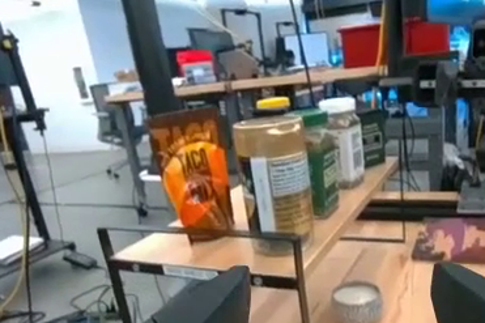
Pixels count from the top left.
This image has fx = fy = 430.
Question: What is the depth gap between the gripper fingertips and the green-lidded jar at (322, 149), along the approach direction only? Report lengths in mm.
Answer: 313 mm

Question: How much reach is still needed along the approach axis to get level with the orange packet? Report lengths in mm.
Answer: 300 mm

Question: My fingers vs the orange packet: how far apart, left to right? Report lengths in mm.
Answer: 123 mm left

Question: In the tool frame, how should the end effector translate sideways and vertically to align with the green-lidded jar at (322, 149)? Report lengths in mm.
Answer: 4 mm right / 30 mm down

